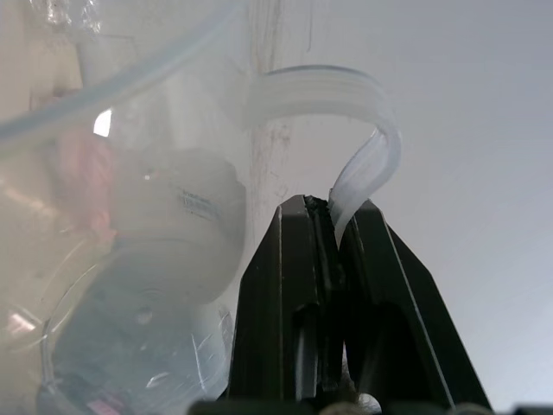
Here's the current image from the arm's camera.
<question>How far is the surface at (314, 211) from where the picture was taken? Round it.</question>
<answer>3 inches</answer>
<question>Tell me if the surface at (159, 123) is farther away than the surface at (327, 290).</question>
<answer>yep</answer>
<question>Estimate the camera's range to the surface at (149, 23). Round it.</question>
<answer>5 inches</answer>
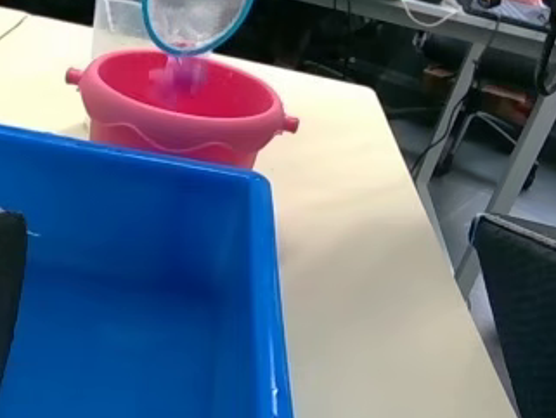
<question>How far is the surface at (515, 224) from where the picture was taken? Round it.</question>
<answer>4 inches</answer>
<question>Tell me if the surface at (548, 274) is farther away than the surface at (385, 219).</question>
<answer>nope</answer>
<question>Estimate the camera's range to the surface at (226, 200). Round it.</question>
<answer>13 inches</answer>
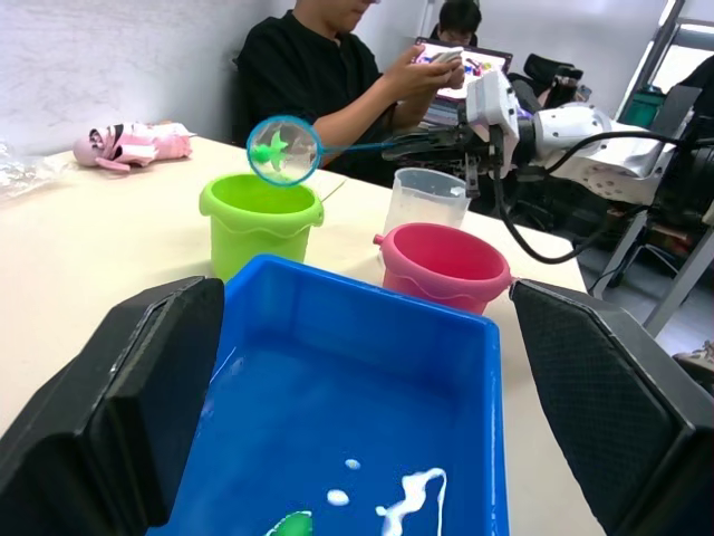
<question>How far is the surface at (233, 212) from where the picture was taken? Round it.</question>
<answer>15 inches</answer>
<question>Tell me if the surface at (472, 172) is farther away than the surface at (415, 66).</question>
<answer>nope</answer>
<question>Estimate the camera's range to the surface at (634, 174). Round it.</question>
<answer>15 inches</answer>
